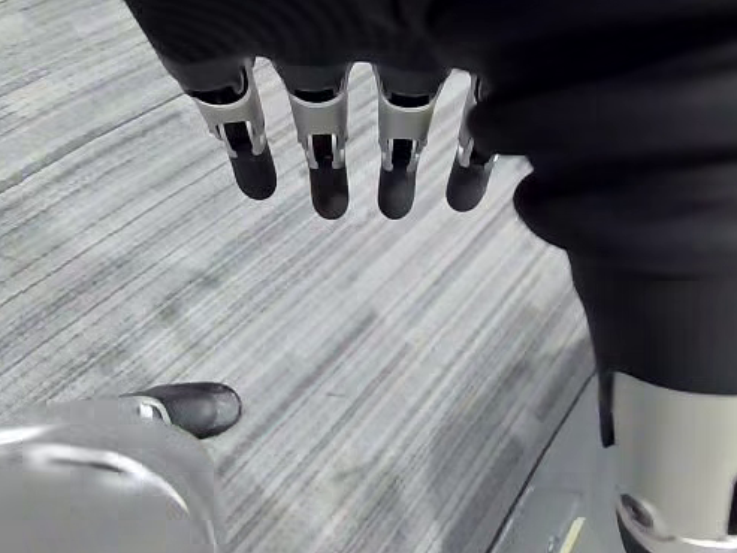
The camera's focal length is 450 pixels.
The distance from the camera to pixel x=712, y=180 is 45 millimetres.
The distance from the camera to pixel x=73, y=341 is 558 millimetres.
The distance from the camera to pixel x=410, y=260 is 717 millimetres.
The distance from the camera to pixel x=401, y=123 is 138 millimetres.
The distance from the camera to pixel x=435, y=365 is 669 millimetres.
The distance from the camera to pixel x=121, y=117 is 667 millimetres.
